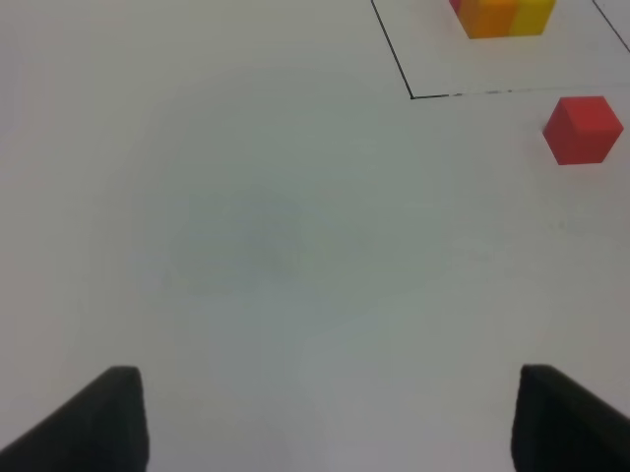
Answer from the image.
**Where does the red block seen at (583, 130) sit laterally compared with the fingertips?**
Maybe 20 centimetres right.

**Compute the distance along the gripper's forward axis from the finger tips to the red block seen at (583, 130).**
That'd be 36 centimetres.

